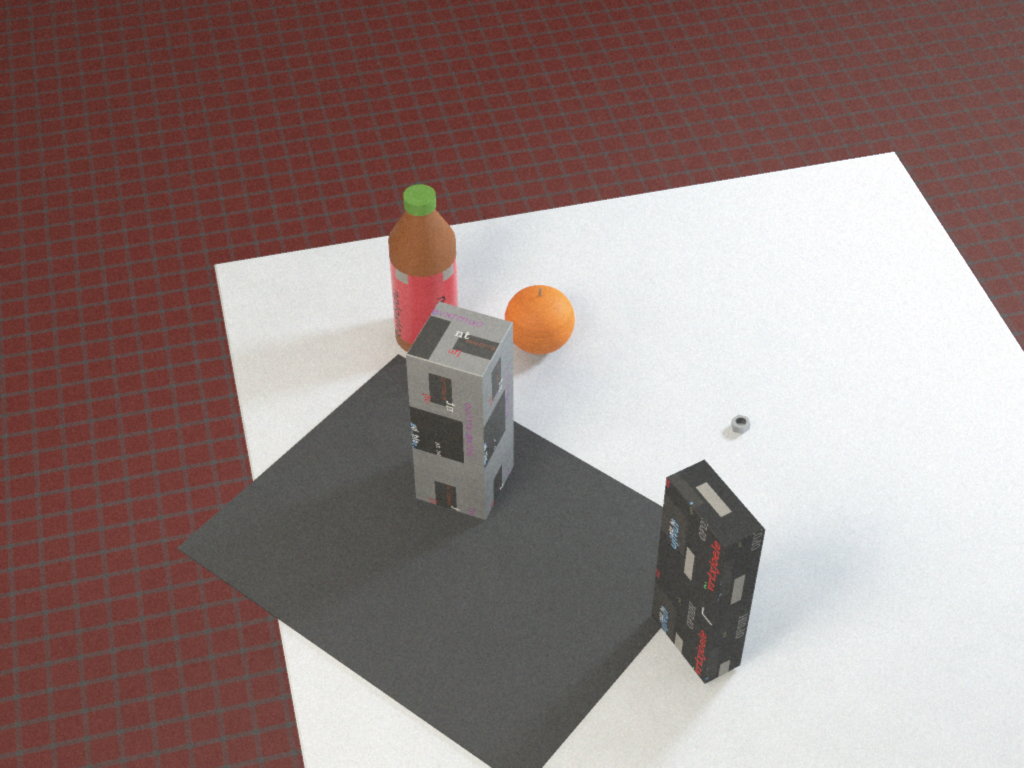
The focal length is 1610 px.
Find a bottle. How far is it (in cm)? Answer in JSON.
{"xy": [420, 264], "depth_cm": 151.3}
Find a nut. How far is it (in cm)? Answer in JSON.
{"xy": [739, 427], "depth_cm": 152.9}
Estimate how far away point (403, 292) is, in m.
1.548
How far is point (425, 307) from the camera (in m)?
1.554
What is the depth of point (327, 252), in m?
1.709
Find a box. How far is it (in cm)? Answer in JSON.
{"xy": [706, 570], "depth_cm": 125.2}
